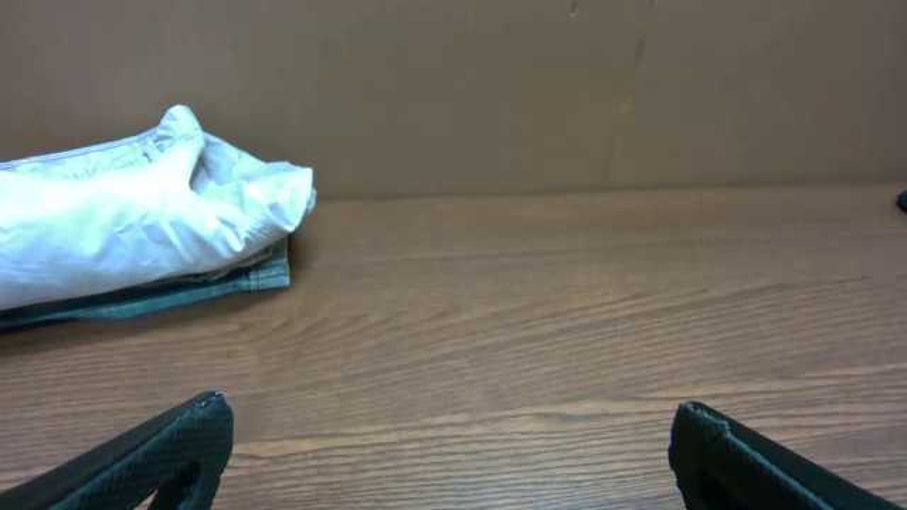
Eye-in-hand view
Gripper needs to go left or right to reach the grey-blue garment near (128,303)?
left

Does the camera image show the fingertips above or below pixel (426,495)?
above

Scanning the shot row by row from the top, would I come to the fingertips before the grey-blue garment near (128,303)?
no

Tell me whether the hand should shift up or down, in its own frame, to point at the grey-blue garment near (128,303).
down

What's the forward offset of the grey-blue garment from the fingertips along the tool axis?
~24.9 centimeters

